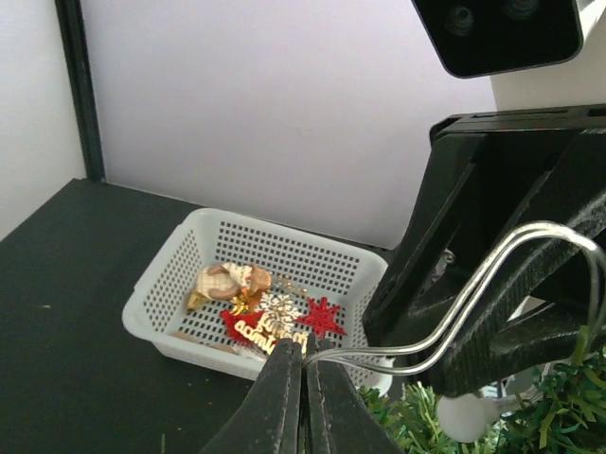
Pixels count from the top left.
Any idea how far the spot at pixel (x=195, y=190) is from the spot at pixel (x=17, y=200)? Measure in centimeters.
~33.1 cm.

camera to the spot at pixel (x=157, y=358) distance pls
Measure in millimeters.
~525 mm.

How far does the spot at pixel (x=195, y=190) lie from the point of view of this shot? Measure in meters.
~0.852 m.

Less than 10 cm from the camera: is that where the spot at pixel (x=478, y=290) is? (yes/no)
Yes.

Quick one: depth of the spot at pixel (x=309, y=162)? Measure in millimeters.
~776 mm.

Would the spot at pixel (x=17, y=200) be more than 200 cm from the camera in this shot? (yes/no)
No.

